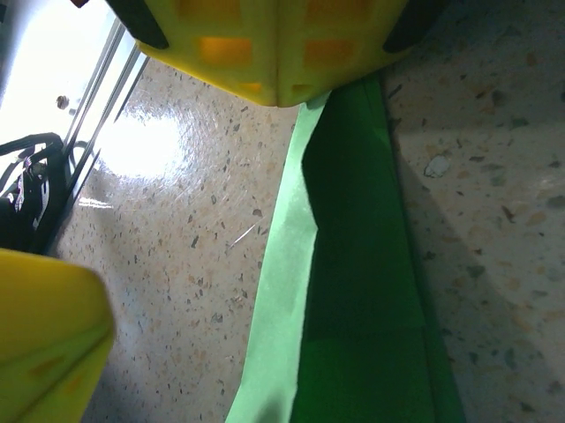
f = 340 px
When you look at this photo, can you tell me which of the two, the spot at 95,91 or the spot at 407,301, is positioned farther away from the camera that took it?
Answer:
the spot at 95,91
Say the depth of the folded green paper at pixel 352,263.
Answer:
7.3 centimeters
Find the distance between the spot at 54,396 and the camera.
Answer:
6.3 centimeters
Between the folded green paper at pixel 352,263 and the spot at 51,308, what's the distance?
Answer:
5.8 centimeters
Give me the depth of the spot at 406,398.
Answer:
6.4 centimeters
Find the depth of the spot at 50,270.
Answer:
6.6 centimeters
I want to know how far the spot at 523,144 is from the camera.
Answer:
5.7 centimeters
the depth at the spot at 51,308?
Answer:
6.1 centimeters
